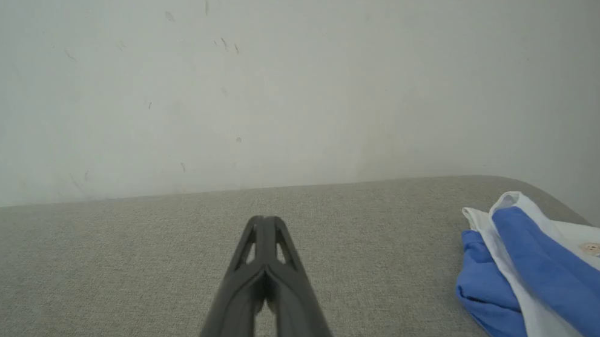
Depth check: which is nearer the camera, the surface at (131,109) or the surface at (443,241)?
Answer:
surface at (443,241)
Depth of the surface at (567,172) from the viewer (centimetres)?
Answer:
56.0
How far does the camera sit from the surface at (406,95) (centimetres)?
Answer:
50.8
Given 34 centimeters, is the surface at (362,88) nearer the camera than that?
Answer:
No
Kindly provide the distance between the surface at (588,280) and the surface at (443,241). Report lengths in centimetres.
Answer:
10.9
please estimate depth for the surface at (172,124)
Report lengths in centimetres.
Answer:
53.5
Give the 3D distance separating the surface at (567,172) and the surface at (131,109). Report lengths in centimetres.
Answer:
78.6
